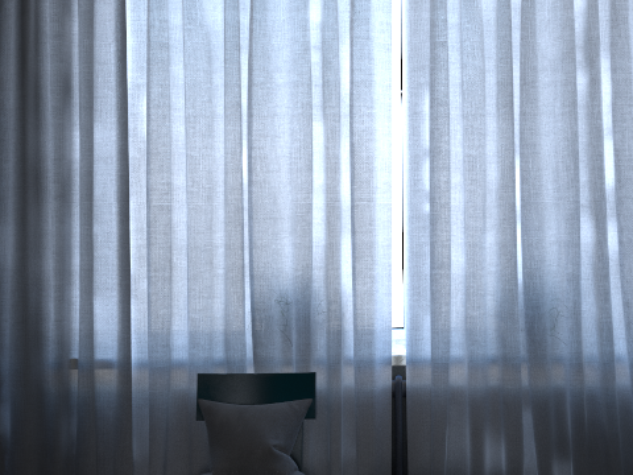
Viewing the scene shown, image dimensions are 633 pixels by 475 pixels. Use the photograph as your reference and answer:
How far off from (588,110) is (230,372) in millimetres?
1548

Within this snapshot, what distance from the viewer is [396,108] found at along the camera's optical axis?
14.9 feet

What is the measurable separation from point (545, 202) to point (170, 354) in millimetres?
1415

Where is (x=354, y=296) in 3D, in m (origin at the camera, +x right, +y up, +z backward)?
(0.13, -0.20, -4.09)

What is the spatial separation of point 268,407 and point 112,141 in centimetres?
109

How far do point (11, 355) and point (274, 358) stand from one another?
0.92 metres

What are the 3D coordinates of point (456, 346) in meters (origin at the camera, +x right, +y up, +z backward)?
(0.50, -0.38, -4.10)

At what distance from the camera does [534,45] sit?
13.2ft

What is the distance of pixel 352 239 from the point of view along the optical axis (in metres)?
4.08

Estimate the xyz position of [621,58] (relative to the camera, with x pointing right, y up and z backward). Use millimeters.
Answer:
(1063, 624, -3986)

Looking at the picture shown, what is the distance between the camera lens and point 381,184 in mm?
4114

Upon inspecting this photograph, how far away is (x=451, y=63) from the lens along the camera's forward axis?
409cm

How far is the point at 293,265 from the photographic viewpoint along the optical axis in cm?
412

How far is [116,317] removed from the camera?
4.21m

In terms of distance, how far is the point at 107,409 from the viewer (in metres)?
4.24

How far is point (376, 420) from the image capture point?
4.11 metres

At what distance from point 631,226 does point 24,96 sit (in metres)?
2.16

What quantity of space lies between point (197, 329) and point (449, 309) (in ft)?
2.88
